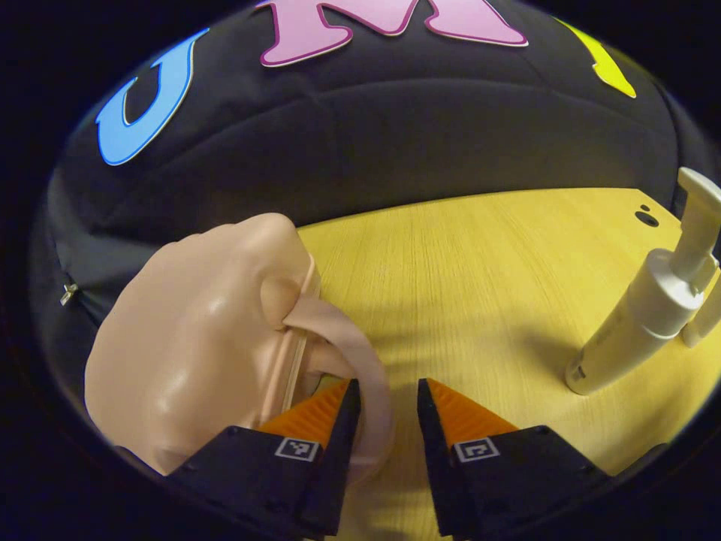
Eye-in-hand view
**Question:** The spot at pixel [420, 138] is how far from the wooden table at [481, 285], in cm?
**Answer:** 23.2 cm

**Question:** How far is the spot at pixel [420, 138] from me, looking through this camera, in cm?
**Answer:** 27.3 cm

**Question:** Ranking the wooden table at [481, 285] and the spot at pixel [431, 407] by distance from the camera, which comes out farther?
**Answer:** the wooden table at [481, 285]

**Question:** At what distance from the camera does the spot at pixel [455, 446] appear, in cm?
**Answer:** 5.7 cm

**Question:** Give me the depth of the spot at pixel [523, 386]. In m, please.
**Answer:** 0.134 m

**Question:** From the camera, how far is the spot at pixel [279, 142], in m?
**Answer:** 0.284 m

